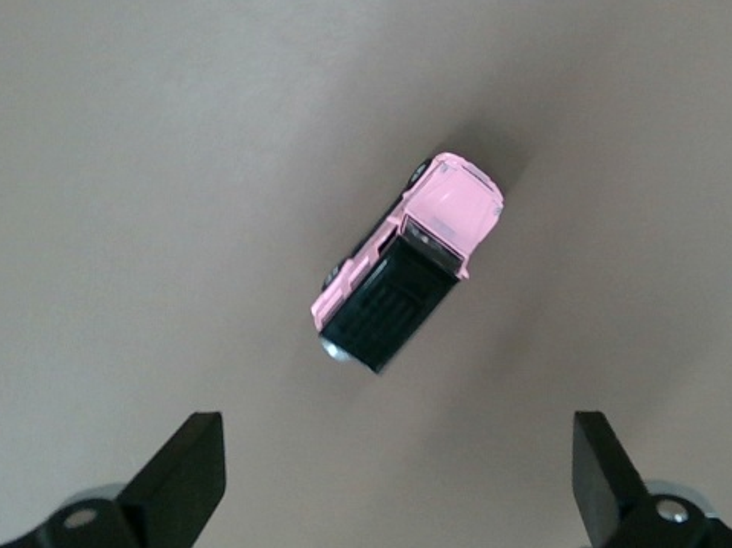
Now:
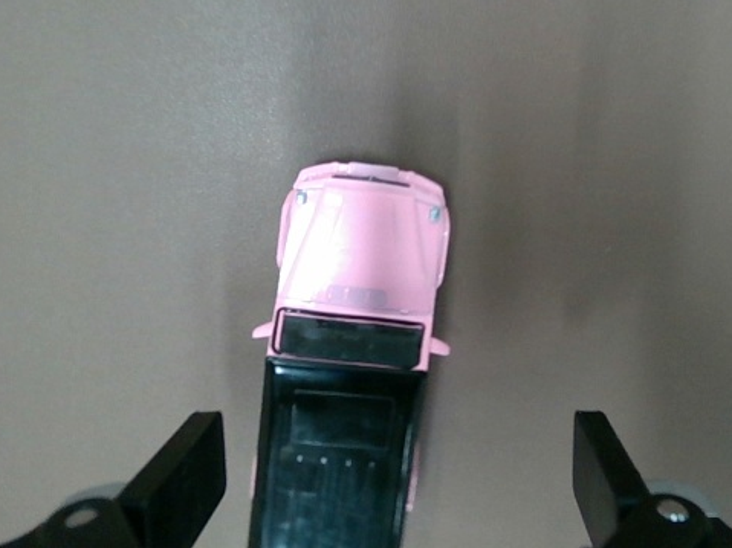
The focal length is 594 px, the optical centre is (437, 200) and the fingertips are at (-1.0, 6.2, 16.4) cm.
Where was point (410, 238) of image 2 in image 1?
[479, 214]
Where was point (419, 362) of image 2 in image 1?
[458, 273]
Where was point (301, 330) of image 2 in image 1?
[411, 229]
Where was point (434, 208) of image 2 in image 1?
[497, 206]
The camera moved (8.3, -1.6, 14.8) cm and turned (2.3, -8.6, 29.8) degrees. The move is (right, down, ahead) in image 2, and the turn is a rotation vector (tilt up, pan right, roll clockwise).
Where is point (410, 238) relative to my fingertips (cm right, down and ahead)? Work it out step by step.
In image 1: (479, 214)
Lens distortion: small
Corrected for the turn = (479, 214) rotated by (-2.3, 8.6, -29.8) degrees = (574, 191)
Disparity in x = 574 − 410 = 164 px
Pixels from centre = 574 − 437 = 137 px
Depth = (focal length × move right − pixels from centre × move ahead) ÷ disparity = (594 × 8.3 − 137 × 14.8) ÷ 164 = (4930.2 − 2027.6) ÷ 164 = 2902.6 ÷ 164 = 17.7 cm
Right of the camera = (x − centre x) × depth ÷ focal length = (410 − 437) × 17.7 ÷ 594 = -0.8 cm
Down from the camera = (y − centre y) × depth ÷ focal length = (238 − 200) × 17.7 ÷ 594 = 1.1 cm
Offset = (right, down, depth) − fingertips = (-0.8, 1.1, 17.7) − (-1.0, 6.2, 16.4) = (0.2, -5.1, 1.3) cm
If I closed now, would that point be between the fingertips? no
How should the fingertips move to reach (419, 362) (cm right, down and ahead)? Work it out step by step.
In image 1: (458, 273)
Lens distortion: small
Corrected for the turn = (458, 273) rotated by (-2.3, 8.6, -29.8) degrees = (586, 254)
Disparity in x = 586 − 419 = 167 px
Pixels from centre = 586 − 437 = 149 px
Depth = (focal length × move right − pixels from centre × move ahead) ÷ disparity = (594 × 8.3 − 149 × 14.8) ÷ 167 = (4930.2 − 2205.2) ÷ 167 = 2725 ÷ 167 = 16.3 cm
Right of the camera = (x − centre x) × depth ÷ focal length = (419 − 437) × 16.3 ÷ 594 = -0.5 cm
Down from the camera = (y − centre y) × depth ÷ focal length = (362 − 200) × 16.3 ÷ 594 = 4.4 cm
Offset = (right, down, depth) − fingertips = (-0.5, 4.4, 16.3) − (-1.0, 6.2, 16.4) = (0.5, -1.8, -0.1) cm
If I closed now, would that point be between the fingertips? maybe
